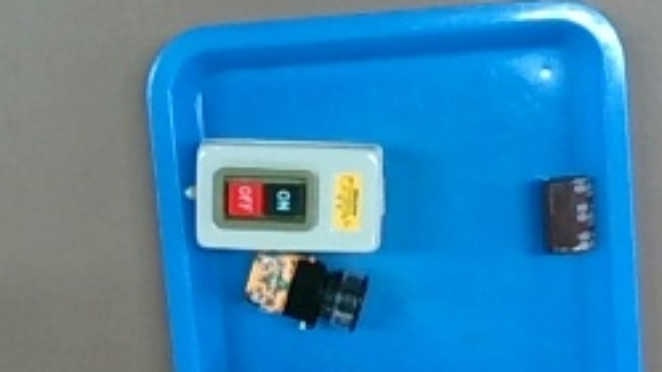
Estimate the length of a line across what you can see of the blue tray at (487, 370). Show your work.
Actual span ≈ 26.2 cm
Edge pixels: (170, 319), (637, 282)
Span in the image = √((637 - 170)² + (319 - 282)²) = 468 px
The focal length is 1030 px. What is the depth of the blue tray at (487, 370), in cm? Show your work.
Depth = focal length · actual span / span in the image = 1030 · 26.2 / 468 = 57.7 cm
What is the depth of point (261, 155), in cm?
54.3
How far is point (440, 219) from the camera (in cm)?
60.1
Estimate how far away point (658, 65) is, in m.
0.593
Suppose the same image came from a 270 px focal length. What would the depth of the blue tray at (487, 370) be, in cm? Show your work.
Depth = focal length · actual span / span in the image = 270 · 26.2 / 468 = 15.1 cm
